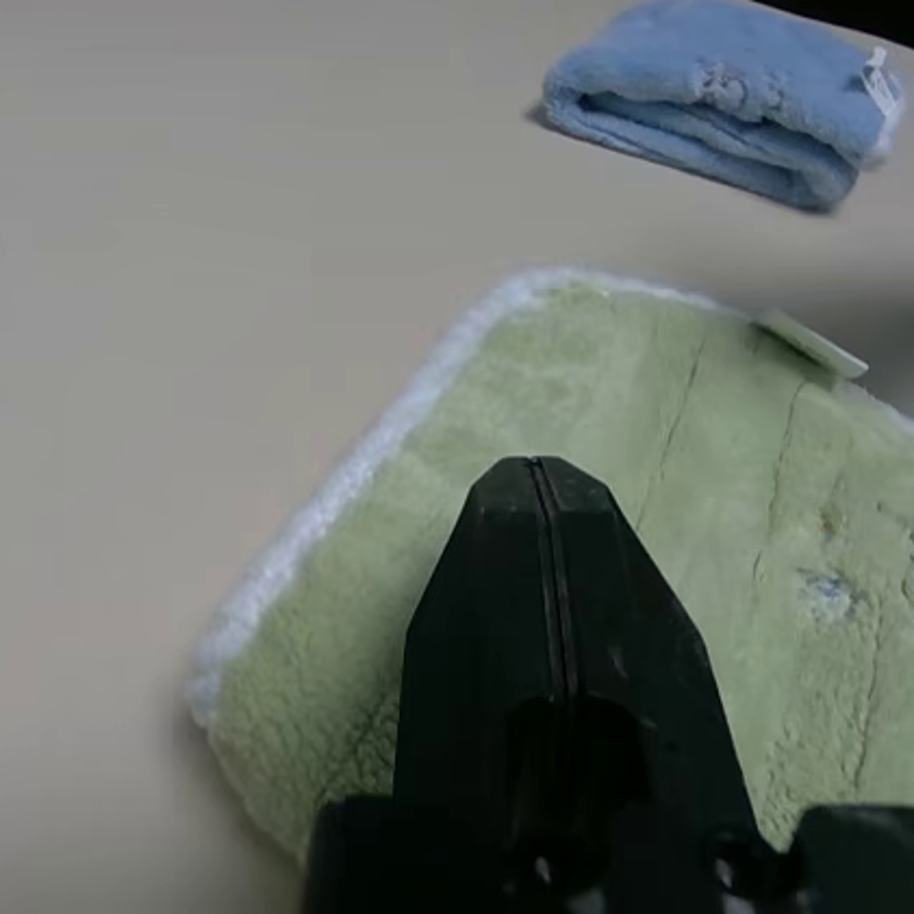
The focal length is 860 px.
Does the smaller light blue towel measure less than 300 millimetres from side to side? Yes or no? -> Yes
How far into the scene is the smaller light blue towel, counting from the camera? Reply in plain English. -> I'd estimate 401 millimetres.
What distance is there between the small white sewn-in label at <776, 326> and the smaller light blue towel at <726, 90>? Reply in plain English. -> Roughly 186 millimetres in a straight line.
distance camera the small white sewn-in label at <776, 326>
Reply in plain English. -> That's 265 millimetres.
